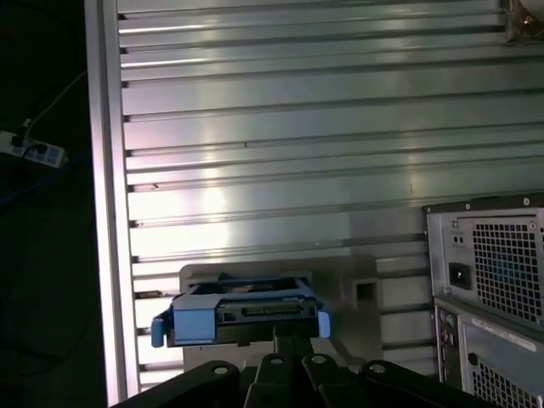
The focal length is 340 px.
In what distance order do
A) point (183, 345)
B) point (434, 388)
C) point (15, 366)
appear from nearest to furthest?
1. point (434, 388)
2. point (183, 345)
3. point (15, 366)

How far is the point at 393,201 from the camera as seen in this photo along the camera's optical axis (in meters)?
0.381

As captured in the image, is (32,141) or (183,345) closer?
(183,345)

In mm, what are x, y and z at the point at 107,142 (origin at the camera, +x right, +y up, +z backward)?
(-185, 75, -379)

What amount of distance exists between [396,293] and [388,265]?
3.3cm

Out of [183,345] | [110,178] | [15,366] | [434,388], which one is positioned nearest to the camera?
[434,388]

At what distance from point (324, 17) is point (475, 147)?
23.2cm

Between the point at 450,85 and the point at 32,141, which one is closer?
the point at 450,85

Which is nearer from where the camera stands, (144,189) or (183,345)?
(183,345)

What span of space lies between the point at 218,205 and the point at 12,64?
1317 millimetres

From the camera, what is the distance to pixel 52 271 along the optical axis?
1180 mm

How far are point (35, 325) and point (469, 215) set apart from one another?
1390mm

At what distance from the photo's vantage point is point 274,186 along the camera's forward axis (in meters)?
0.380

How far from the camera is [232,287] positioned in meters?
0.321

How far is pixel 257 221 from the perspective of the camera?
0.378 meters

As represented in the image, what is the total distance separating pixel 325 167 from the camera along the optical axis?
1.253ft

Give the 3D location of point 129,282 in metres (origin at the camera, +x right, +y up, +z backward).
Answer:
(-0.156, -0.082, -0.371)

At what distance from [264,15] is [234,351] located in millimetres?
380

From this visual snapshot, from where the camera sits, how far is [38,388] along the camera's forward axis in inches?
46.00

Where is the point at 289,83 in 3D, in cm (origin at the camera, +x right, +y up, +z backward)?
(2.2, 14.4, -38.6)

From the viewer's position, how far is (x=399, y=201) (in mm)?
381

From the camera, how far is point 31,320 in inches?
46.17

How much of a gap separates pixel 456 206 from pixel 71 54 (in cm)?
139.4
